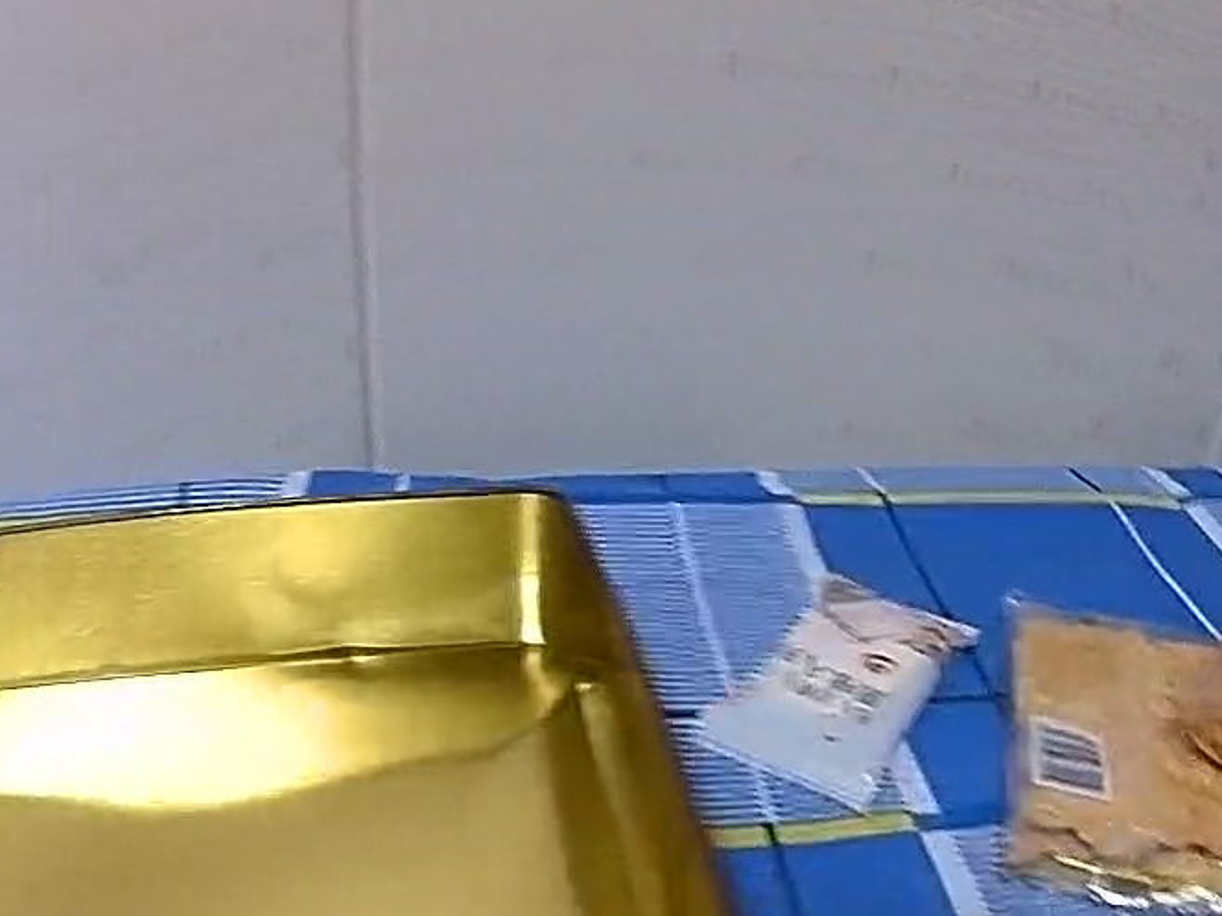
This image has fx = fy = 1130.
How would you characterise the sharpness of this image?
Somewhat blurry
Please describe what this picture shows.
A shiny gold metal container, a small white packet and a clear packet with brownish-orange contents rest on a blue and white checked cloth in front of a pale wall.
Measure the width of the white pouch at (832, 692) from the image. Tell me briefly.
About 4.3 cm.
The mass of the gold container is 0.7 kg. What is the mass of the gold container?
The mass of the gold container is 0.7 kg.
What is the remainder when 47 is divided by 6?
The remainder is 5
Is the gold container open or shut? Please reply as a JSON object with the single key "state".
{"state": "open"}
